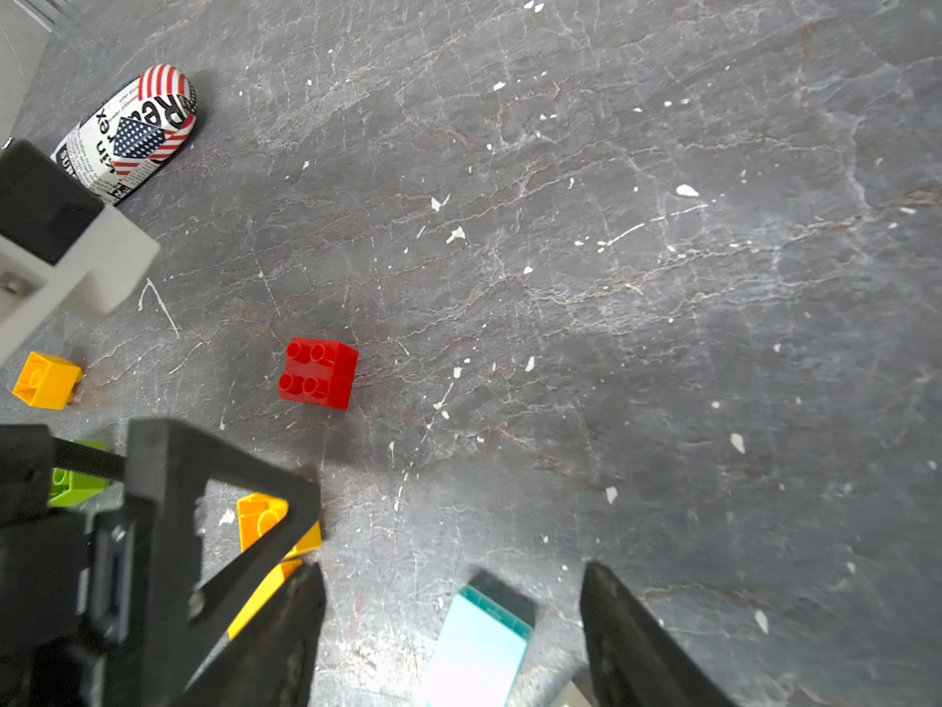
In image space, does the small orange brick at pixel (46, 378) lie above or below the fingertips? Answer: Above
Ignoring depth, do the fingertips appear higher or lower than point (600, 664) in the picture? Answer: Higher
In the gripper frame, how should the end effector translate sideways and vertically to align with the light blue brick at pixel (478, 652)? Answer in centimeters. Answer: 0.8 cm to the right, 7.8 cm down
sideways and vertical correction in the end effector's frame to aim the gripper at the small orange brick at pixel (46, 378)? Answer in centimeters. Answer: 29.6 cm to the left, 5.5 cm down
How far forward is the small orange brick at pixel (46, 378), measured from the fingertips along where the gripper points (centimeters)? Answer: Approx. 18.4 cm
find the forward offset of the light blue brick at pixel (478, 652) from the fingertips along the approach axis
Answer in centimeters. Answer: Approx. 2.8 cm
